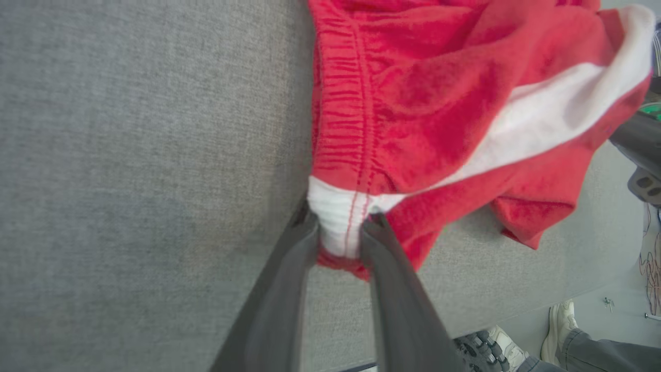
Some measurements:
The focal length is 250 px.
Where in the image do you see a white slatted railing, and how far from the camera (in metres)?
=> I don't see any white slatted railing in this image.
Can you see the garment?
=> Yep
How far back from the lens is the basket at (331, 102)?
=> I can't find the basket in this picture.
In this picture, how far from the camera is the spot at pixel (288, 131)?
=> 0.110 metres
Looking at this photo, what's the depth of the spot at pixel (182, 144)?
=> 0.092 metres
